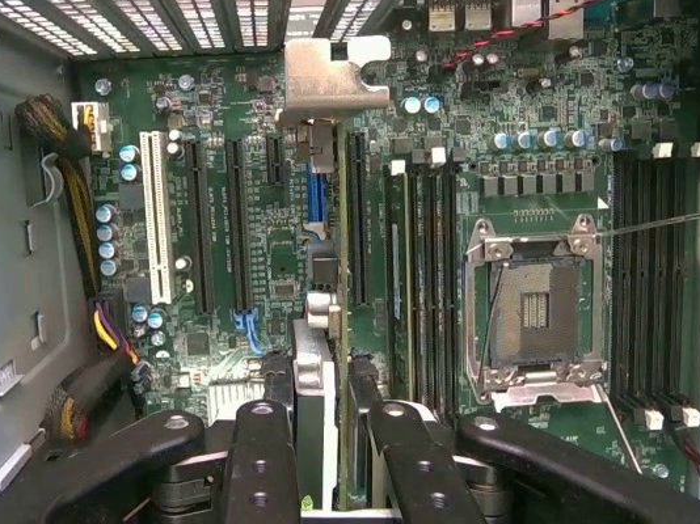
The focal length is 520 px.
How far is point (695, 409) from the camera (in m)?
0.277
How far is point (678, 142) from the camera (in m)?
0.272
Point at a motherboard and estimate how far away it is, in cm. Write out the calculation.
Location: (510, 164)
Endpoints: (97, 223), (691, 248)
Span in pixels = √((691 − 97)² + (248 − 223)²) = 595 px
Actual span ≈ 31.8 cm
Depth = focal length × actual span ÷ span in pixels = 520 × 31.8 ÷ 595 = 27.8 cm
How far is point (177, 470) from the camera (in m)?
0.098
